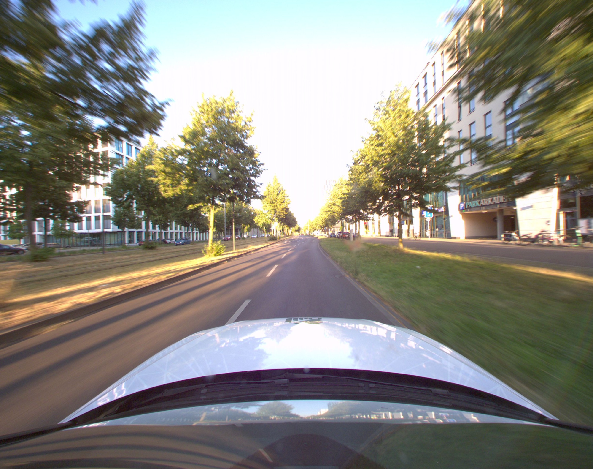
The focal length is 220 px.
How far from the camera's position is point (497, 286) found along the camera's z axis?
5.19 meters

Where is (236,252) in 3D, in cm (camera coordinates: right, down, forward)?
(-469, 142, 1635)

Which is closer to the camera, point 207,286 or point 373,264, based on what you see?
point 207,286

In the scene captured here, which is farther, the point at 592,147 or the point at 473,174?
the point at 473,174

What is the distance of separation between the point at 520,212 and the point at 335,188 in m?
19.6

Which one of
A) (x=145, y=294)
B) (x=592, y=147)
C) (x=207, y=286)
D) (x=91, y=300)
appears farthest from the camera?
(x=207, y=286)

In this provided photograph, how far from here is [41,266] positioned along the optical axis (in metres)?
12.1

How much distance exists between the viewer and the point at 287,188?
44.9m

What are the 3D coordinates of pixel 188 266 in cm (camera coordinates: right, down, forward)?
(-484, 143, 961)

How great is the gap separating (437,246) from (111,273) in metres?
21.9

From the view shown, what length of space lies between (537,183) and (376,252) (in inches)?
387

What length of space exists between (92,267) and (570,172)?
659 inches

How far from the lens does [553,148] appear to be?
3761 mm

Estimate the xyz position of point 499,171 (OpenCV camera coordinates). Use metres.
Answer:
(4.88, -1.50, 5.46)

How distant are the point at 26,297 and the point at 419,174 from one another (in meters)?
14.2

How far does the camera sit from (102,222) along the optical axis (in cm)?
4761

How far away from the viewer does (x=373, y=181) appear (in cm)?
1266

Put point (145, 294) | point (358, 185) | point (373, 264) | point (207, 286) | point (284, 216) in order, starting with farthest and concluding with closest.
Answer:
point (284, 216)
point (358, 185)
point (373, 264)
point (207, 286)
point (145, 294)

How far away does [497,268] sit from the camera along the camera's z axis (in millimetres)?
7098

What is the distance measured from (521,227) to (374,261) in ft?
59.2

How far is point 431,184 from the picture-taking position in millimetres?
11432

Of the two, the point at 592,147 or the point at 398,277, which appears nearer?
the point at 592,147

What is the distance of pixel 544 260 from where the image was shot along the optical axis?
908cm
